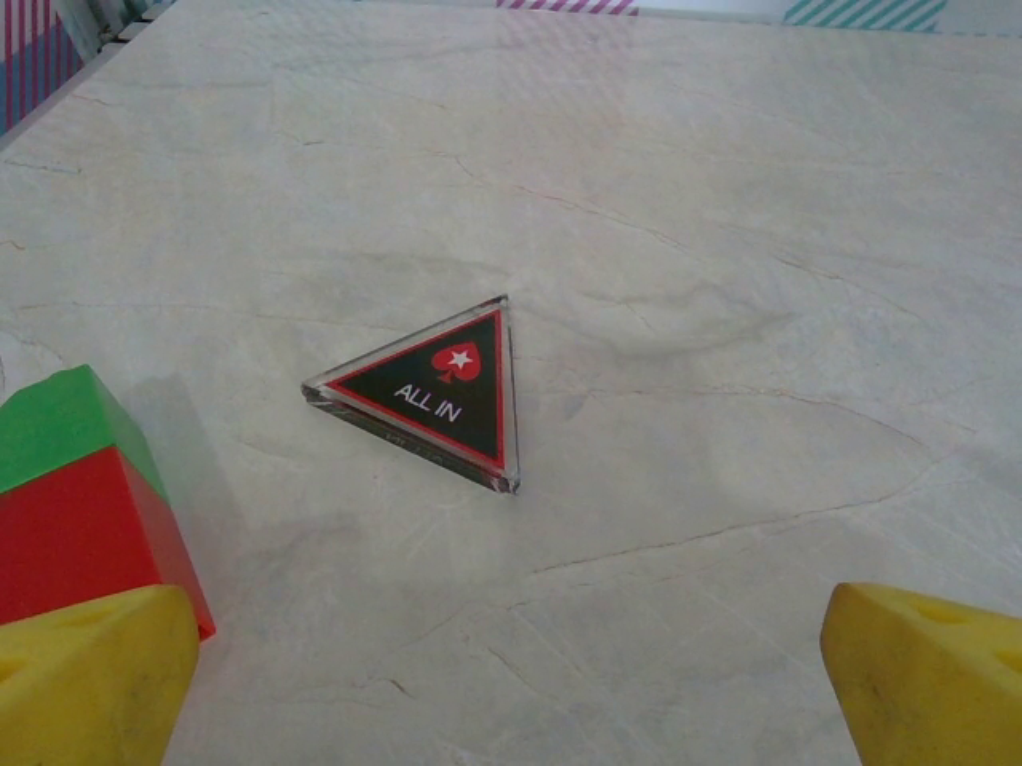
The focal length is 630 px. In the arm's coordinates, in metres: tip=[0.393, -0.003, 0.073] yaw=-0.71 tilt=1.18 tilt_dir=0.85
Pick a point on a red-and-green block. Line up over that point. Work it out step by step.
Red-and-green block: pixel (82, 495)
Going straight down, the gripper lands at: (500, 716)
Error right in the image ≈ -0.090 m
Error up in the image ≈ 0.035 m
Image right, in the arm's axes = (cos(yaw), sin(yaw)) = (cos(-0.71), sin(-0.71)) = (0.758, -0.652)
Image up, in the arm's axes = (-sin(yaw), cos(yaw)) = (0.652, 0.758)
Move = error right × image right + error up × image up = -0.090 × (0.758, -0.652) + 0.035 × (0.652, 0.758) = (-0.045, 0.085) m
New position = tip + move = (0.393, -0.003) + (-0.045, 0.085) = (0.348, 0.082) m
Length of the move = √((-0.045)² + 0.085²) = 0.096 m
Lined up before the move (within 0.02 m)? 0.096 ≥ 0.02, so no
